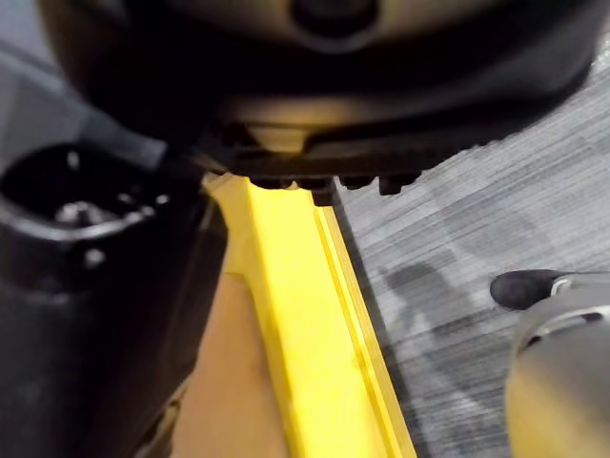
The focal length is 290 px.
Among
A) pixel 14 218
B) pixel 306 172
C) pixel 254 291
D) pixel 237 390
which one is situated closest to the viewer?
pixel 14 218

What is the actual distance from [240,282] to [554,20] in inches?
20.09

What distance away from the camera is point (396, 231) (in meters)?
0.655

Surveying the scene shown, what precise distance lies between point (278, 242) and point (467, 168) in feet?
1.401

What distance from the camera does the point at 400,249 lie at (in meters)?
0.644

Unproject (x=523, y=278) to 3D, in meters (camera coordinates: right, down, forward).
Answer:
(0.374, 0.076, 0.510)

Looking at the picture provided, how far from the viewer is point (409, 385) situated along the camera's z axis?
588 millimetres

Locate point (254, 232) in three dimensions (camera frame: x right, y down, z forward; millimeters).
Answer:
(-111, -4, 565)

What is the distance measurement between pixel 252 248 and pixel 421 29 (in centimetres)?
53.9

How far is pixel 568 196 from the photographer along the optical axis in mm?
524

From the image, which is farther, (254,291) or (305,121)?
(254,291)

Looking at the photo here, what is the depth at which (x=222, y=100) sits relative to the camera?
0.044 meters

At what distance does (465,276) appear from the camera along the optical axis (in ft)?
1.893

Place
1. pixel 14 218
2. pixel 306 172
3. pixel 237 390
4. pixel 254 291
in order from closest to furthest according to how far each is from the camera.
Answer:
1. pixel 14 218
2. pixel 306 172
3. pixel 237 390
4. pixel 254 291

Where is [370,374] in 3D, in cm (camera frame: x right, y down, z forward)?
(9.3, 22.1, 45.7)

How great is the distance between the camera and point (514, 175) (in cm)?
56.9

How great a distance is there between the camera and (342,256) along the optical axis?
0.518 meters

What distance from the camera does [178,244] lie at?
47 mm

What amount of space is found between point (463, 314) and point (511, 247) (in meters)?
0.156

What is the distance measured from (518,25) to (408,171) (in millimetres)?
34

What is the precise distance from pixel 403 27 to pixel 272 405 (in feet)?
1.656

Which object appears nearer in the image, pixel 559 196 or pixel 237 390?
pixel 237 390
